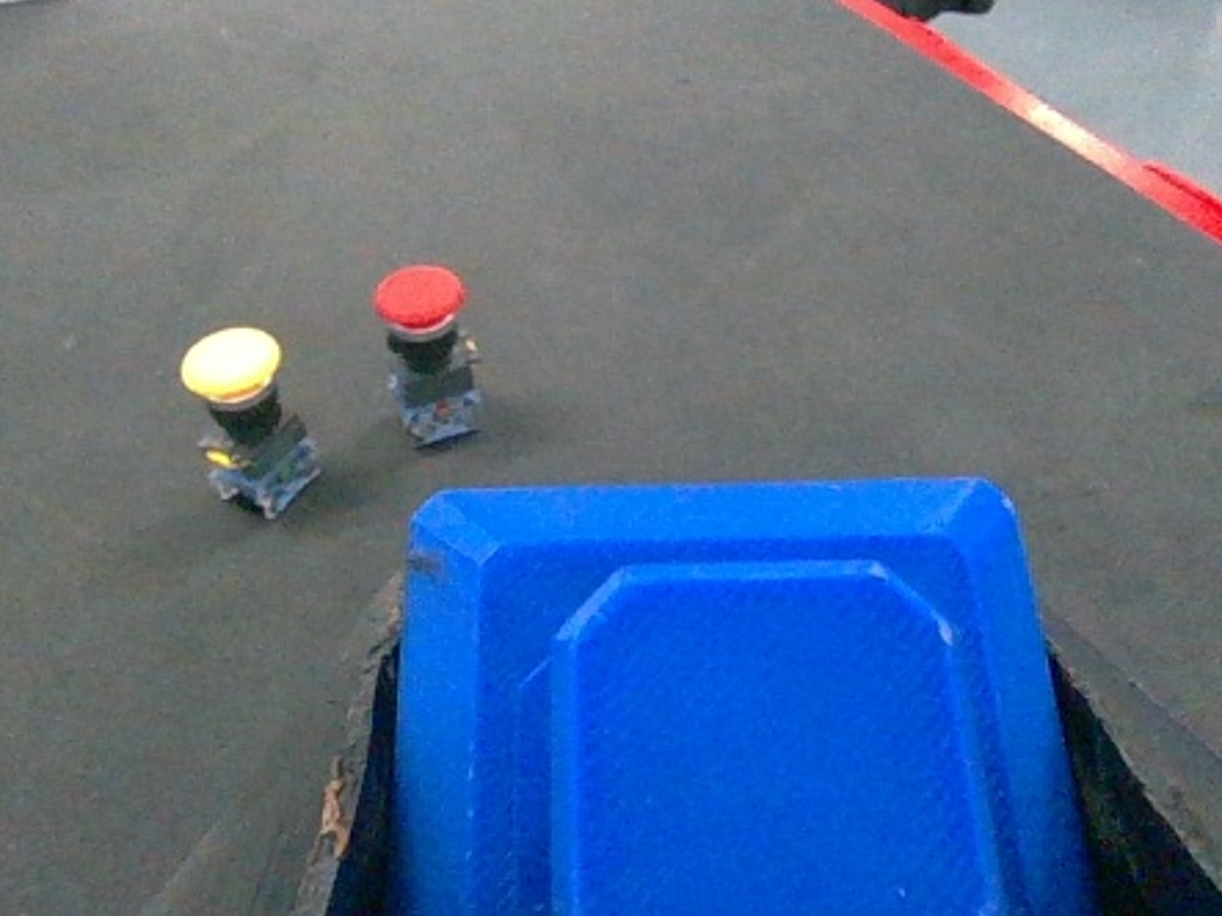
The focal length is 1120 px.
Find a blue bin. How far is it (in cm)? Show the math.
Location: (732, 749)
Edge pixels: (398, 739), (1060, 739)
Span in pixels = 1060 - 398 = 662 px
Actual span ≈ 4.5 cm
Distance = focal length × actual span / span in pixels = 1120 × 4.5 / 662 = 7.6 cm
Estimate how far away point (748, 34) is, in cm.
90.2
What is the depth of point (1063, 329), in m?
0.574
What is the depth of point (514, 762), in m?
0.071
